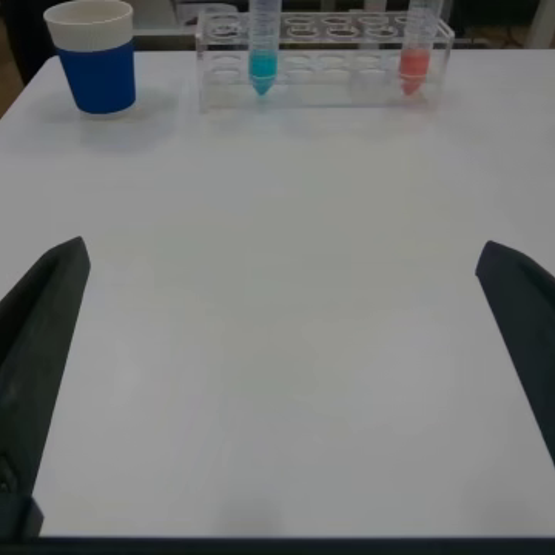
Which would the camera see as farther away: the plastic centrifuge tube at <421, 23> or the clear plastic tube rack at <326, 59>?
the clear plastic tube rack
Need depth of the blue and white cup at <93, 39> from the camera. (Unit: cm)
Approximately 42.3 cm.
